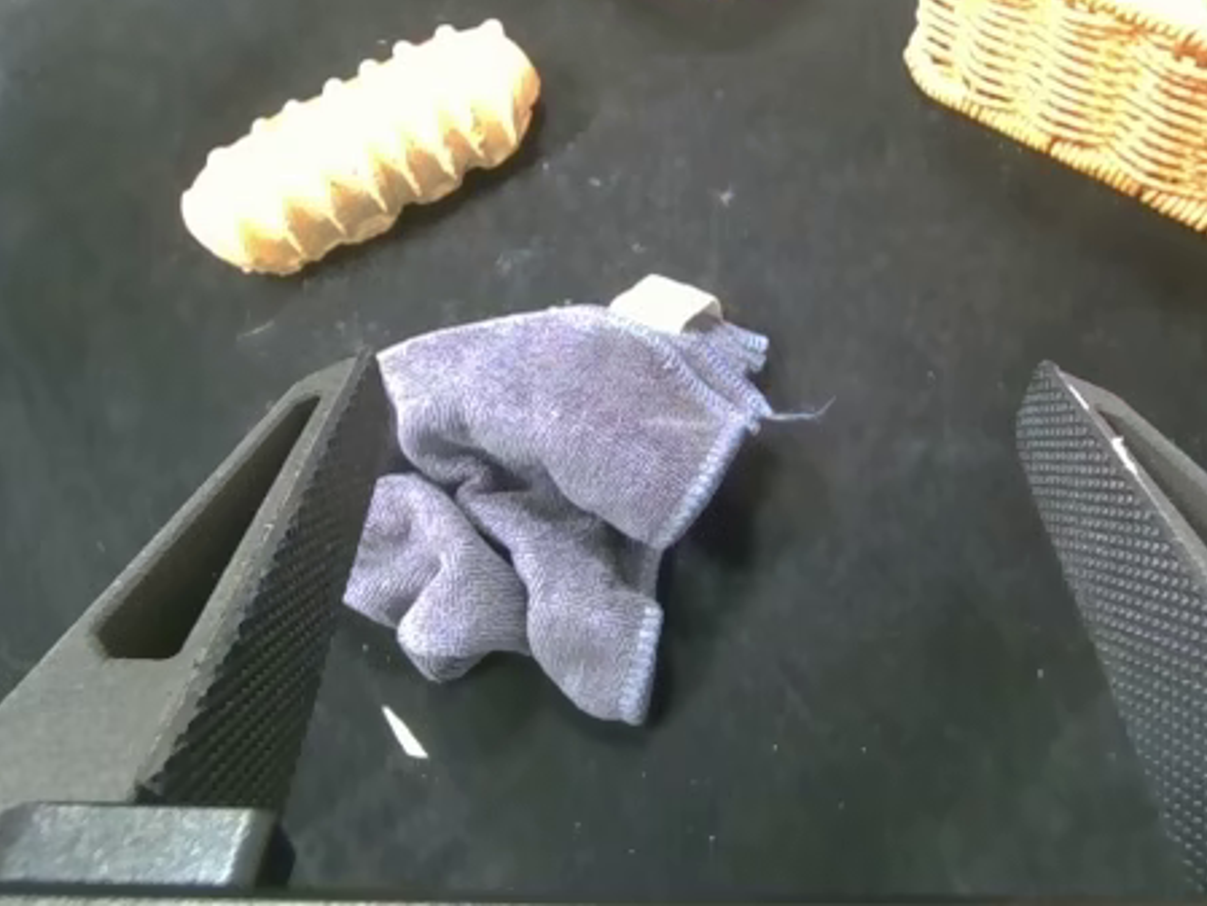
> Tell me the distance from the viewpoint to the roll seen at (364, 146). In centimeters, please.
32.4 centimeters
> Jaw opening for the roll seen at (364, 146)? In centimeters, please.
6.0 centimeters
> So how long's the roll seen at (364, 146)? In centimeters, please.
14.5 centimeters
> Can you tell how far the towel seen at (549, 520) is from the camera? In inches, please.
9.6 inches
